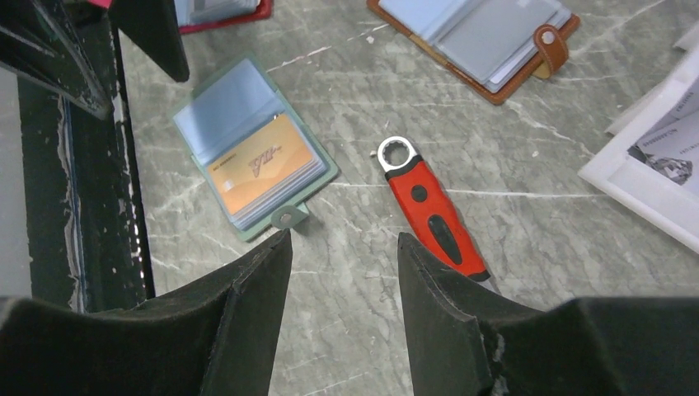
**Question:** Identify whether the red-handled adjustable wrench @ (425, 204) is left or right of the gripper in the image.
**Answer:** Right.

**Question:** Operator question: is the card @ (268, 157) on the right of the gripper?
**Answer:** No.

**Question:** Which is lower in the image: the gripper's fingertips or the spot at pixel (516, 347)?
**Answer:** The spot at pixel (516, 347).

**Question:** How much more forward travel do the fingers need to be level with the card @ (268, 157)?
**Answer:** 14.2 centimeters.

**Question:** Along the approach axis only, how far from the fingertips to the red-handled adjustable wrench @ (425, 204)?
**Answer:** 9.3 centimeters.

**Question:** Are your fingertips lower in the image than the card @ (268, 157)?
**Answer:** Yes.

